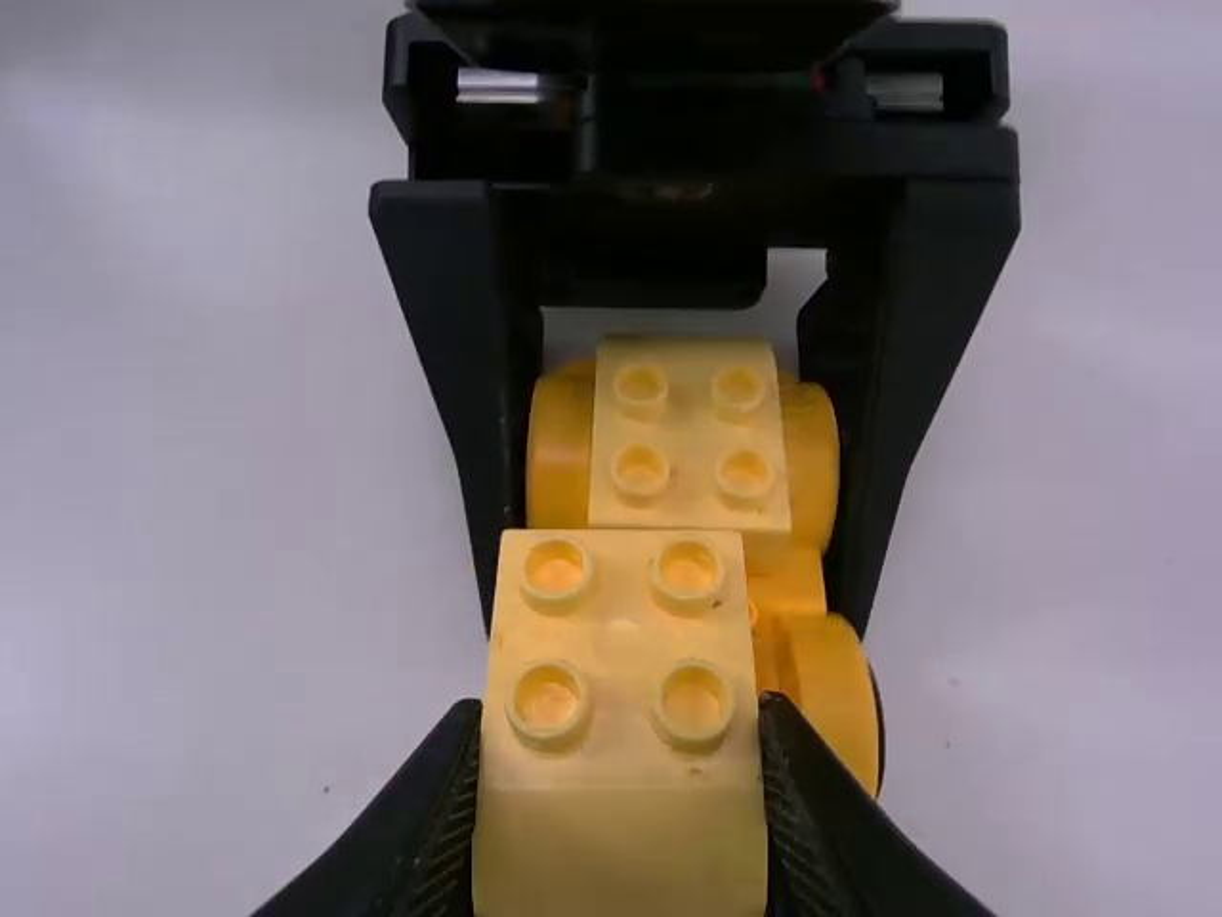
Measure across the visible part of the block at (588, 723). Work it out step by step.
Real span ≈ 3.2 cm
Edge pixels: (482, 723), (757, 723)
Apparent span = 757 - 482 = 275 px
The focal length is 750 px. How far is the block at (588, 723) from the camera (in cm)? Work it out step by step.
Depth = focal length · real span / apparent span = 750 · 3.2 / 275 = 8.7 cm
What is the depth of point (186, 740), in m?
0.136
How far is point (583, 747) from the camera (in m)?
0.085
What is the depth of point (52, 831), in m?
0.128
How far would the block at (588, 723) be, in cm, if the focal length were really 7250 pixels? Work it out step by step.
Depth = focal length · real span / apparent span = 7250 · 3.2 / 275 = 84.4 cm
